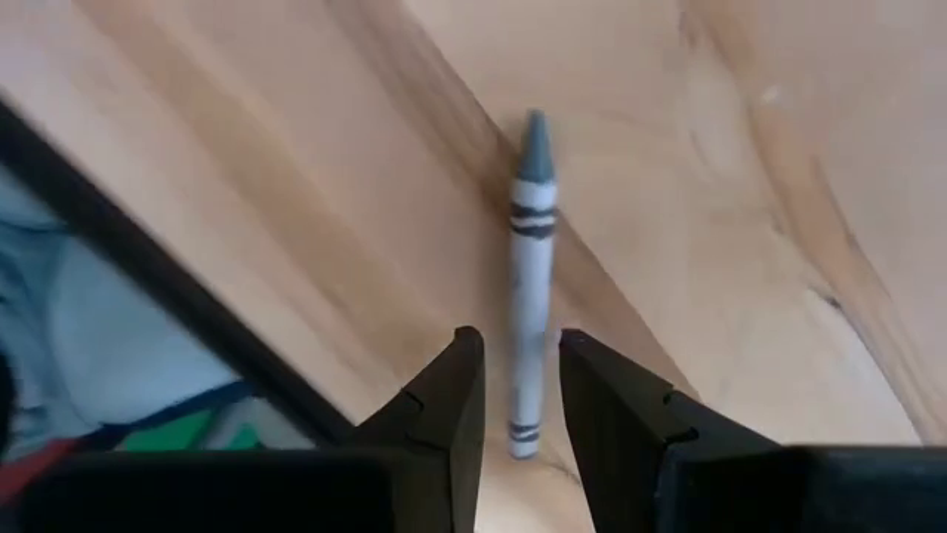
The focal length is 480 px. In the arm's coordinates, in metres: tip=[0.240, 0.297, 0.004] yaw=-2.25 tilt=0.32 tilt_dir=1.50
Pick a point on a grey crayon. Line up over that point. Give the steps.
Grey crayon: at (527, 282)
Going straight down, the gripper lands at: (533, 336)
Error right in the image ~ -0.002 m
Error up in the image ~ 0.015 m
Image right, in the arm's axes = (cos(yaw), sin(yaw)) = (cos(-2.25), sin(-2.25)) = (-0.628, -0.778)
Image up, in the arm's axes = (-sin(yaw), cos(yaw)) = (0.778, -0.628)
Move = error right * image right + error up * image up = -0.002 * (-0.628, -0.778) + 0.015 * (0.778, -0.628) = (0.013, -0.008) m
Target = tip + move = (0.240, 0.297) + (0.013, -0.008) = (0.253, 0.289) m
Length of the move = sqrt(0.013**2 + (-0.008)**2) = 0.015 m
Lined up before the move (within 0.02 m)? 0.015 < 0.02, so yes
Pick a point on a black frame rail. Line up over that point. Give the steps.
Black frame rail: at (176, 282)
Going straight down, the gripper lands at: (533, 336)
Error right in the image ~ -0.102 m
Error up in the image ~ -0.001 m
Image right, in the arm's axes = (cos(yaw), sin(yaw)) = (cos(-2.25), sin(-2.25)) = (-0.628, -0.778)
Image up, in the arm's axes = (-sin(yaw), cos(yaw)) = (0.778, -0.628)
Move = error right * image right + error up * image up = -0.102 * (-0.628, -0.778) + (-0.001) * (0.778, -0.628) = (0.063, 0.080) m
Target = tip + move = (0.240, 0.297) + (0.063, 0.080) = (0.303, 0.377) m
Length of the move = sqrt(0.063**2 + 0.080**2) = 0.102 m
Lined up before the move (within 0.02 m)? 0.102 >= 0.02, so no
